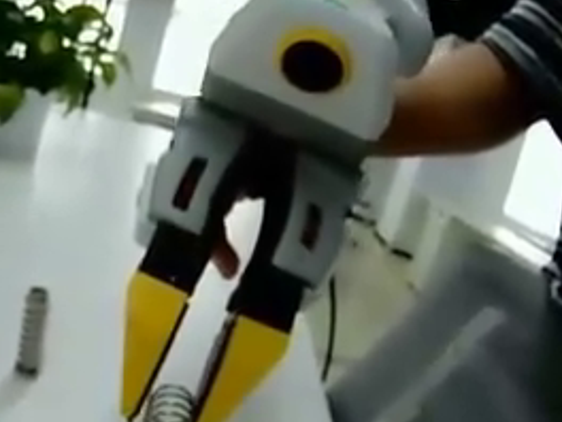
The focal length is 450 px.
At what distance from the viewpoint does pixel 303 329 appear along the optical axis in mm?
436

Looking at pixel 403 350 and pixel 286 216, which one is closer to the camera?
pixel 286 216

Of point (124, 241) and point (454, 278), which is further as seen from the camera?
point (124, 241)

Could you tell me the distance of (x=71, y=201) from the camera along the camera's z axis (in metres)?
0.572

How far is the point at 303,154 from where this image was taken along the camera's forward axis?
0.644ft

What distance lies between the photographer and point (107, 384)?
25.1 cm

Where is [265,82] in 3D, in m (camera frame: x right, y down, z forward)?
(-0.005, -0.050, 0.170)

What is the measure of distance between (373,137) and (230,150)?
0.060 meters

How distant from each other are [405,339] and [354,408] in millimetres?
65

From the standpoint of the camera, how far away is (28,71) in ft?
2.126

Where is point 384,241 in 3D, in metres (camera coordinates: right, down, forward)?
(1.114, 0.311, 4.743)

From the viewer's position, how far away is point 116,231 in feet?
1.702

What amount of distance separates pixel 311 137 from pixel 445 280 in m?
0.196

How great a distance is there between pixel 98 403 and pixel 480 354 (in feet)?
0.809

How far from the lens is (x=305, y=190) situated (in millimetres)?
188

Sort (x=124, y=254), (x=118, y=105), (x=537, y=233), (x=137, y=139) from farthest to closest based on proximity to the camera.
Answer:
(x=118, y=105)
(x=537, y=233)
(x=137, y=139)
(x=124, y=254)

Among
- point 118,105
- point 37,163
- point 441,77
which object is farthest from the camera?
point 118,105

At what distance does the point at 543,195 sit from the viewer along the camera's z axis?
3500 mm

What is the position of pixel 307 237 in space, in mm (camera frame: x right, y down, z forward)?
(11, 11, 183)

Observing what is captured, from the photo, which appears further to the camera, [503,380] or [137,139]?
[137,139]

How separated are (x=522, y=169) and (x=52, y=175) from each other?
13.440 feet

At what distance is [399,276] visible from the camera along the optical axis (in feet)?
13.038

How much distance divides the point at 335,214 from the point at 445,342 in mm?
175
